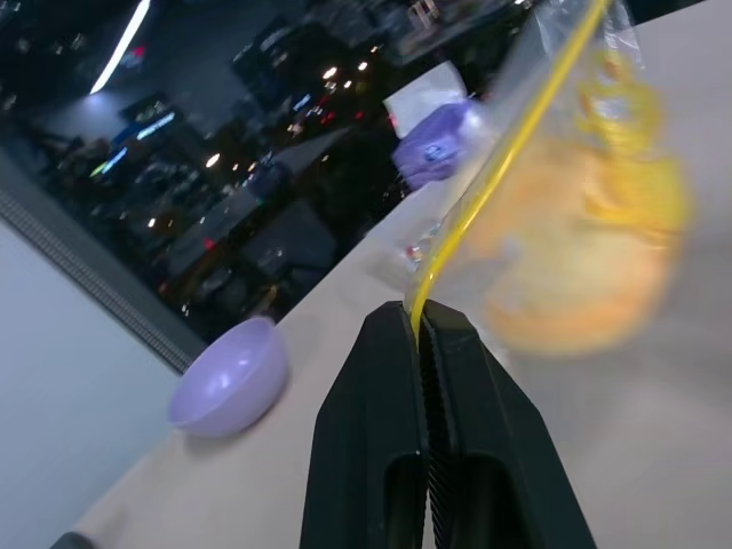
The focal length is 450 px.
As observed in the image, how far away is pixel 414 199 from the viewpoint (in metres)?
0.600

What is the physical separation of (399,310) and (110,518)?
50.8 cm

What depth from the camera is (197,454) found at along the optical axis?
44.4 cm

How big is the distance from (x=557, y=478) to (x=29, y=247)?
0.749 meters

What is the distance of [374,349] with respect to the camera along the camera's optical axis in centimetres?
7.5

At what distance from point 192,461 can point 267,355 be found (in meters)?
0.133

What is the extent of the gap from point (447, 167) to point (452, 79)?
110 mm

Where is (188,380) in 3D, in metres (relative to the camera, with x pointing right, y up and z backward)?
(-0.178, -0.102, -0.454)

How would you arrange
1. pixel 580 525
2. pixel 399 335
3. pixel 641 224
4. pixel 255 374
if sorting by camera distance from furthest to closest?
pixel 255 374
pixel 641 224
pixel 399 335
pixel 580 525

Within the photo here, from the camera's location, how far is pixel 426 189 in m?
0.608

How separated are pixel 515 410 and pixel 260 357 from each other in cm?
37.5

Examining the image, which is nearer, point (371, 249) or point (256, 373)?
point (256, 373)

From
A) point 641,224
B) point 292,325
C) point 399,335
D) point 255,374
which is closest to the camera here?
point 399,335

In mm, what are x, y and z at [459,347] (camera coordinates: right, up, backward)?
(15, -11, -75)

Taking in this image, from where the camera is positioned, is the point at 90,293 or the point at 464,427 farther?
the point at 90,293

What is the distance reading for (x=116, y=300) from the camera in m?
0.674

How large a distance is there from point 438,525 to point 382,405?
0.021m

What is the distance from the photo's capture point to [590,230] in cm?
15.6

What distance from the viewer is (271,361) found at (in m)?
0.422

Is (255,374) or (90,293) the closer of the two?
(255,374)

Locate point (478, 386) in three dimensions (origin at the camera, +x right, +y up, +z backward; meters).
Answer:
(0.017, -0.016, -0.068)

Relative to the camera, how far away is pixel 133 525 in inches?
16.47

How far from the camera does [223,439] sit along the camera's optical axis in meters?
0.434
